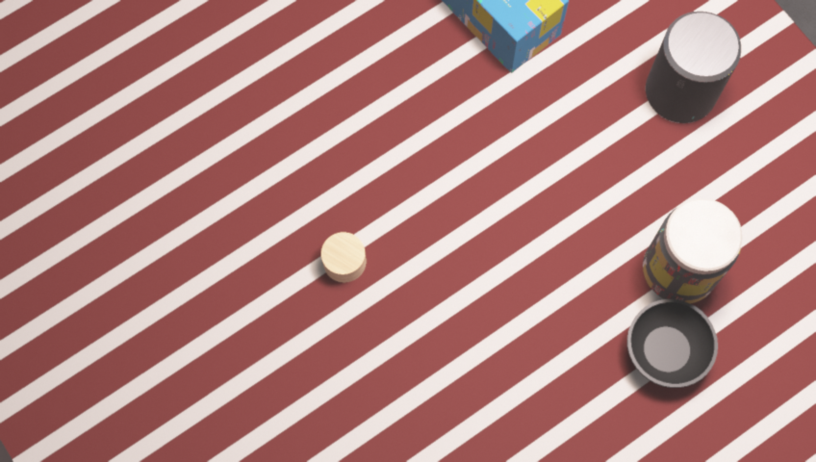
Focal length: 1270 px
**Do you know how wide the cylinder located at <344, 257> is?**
0.04 m

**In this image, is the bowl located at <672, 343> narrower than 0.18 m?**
yes

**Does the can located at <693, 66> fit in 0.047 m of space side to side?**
no

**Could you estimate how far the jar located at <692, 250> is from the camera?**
1.14 m from the camera.

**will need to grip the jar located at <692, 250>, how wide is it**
Somewhere near 0.07 m.

